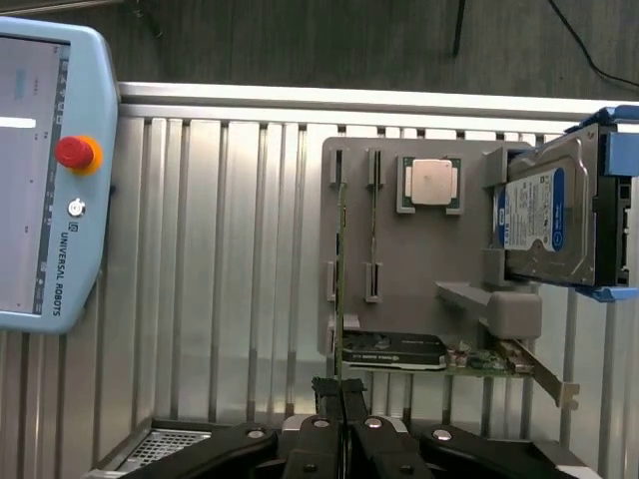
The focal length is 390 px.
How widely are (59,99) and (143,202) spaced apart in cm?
12.1

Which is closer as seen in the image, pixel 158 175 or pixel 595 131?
pixel 595 131

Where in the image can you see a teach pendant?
(41, 170)

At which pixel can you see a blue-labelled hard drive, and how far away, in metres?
(545, 214), 0.290 metres

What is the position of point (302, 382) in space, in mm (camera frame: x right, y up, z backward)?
(-17, -140, -397)

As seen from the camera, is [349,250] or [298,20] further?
[298,20]

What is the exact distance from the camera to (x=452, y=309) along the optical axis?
387 mm

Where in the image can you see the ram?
[341, 289]

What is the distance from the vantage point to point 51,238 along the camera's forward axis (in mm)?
371

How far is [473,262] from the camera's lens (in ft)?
1.270

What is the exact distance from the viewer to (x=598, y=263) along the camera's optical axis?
0.783ft

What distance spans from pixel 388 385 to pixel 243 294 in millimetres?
174

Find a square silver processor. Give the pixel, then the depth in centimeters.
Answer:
(431, 182), 37.4 centimeters

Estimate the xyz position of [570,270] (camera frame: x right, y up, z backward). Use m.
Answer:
(0.168, -0.018, -0.260)

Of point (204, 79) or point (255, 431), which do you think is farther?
point (204, 79)

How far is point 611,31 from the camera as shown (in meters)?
1.247

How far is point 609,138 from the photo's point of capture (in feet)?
0.768

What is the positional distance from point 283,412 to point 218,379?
0.242 feet

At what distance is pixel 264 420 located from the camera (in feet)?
1.304

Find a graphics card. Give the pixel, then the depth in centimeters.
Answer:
(394, 351), 31.8 centimeters

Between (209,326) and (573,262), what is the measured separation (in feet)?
1.054

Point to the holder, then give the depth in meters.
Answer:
(410,269), 0.388 meters

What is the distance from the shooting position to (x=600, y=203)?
0.239m
